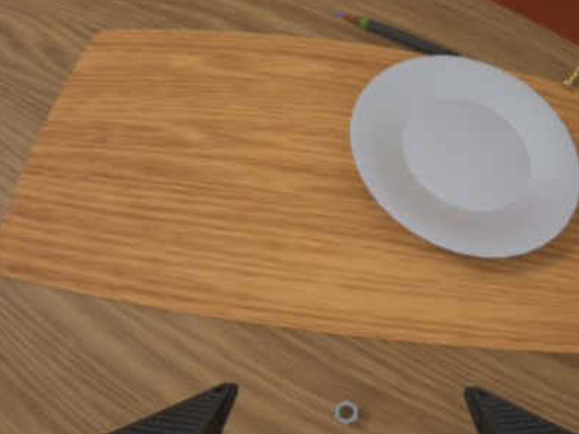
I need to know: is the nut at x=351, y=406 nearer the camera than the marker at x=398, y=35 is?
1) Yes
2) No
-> 1) Yes
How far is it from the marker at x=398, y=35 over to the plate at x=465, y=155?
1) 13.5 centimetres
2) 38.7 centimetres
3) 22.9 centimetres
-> 1) 13.5 centimetres
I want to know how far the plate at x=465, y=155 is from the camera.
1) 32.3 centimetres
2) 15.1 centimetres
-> 1) 32.3 centimetres
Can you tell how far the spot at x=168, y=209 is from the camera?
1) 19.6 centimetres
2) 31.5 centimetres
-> 2) 31.5 centimetres
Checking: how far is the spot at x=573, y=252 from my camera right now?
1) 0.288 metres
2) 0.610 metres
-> 1) 0.288 metres
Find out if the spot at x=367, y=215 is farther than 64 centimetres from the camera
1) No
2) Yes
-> 1) No
